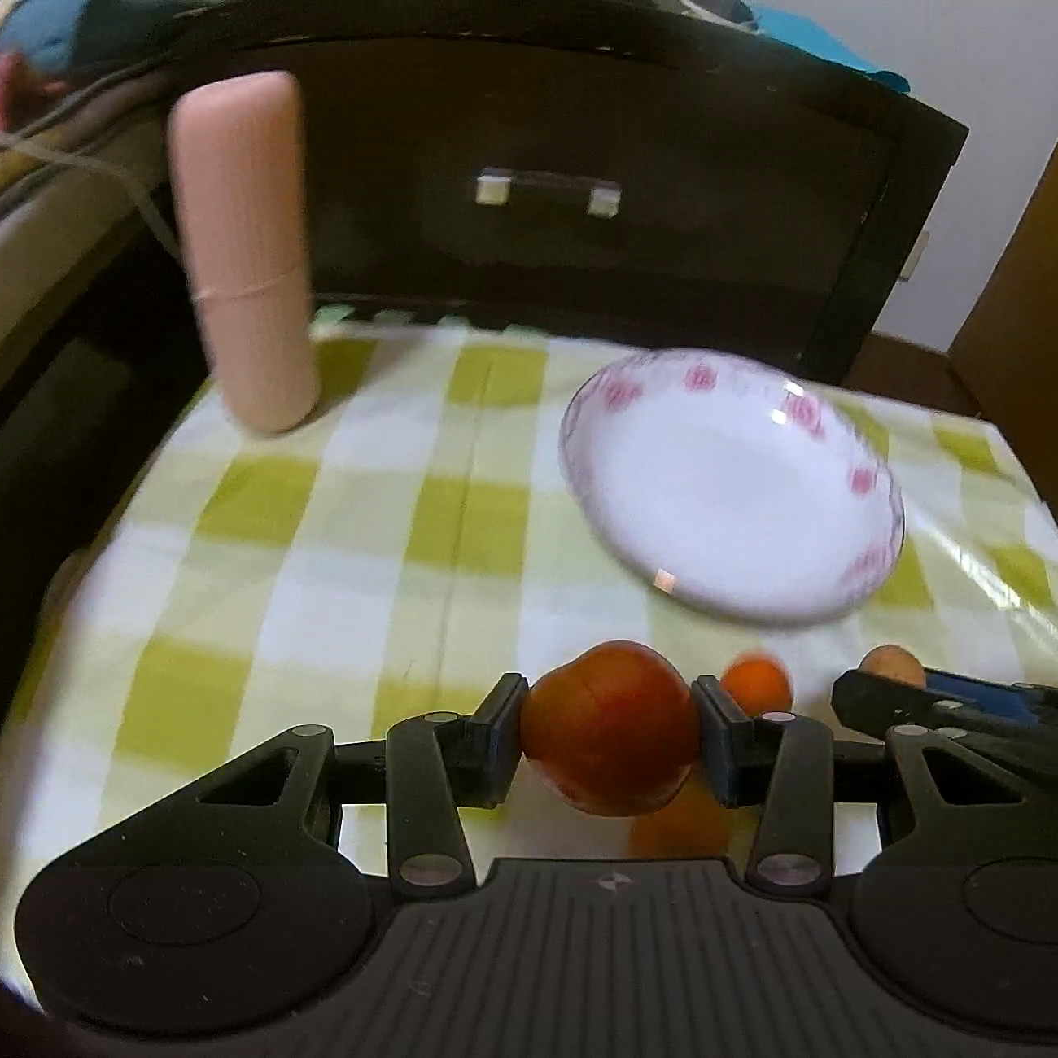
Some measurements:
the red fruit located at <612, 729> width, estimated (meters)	0.038
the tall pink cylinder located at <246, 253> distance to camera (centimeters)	21.0
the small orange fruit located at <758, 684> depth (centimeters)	23.5
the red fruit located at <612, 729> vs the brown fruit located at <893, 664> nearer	red fruit
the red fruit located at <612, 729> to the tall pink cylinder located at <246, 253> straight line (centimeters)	25.0
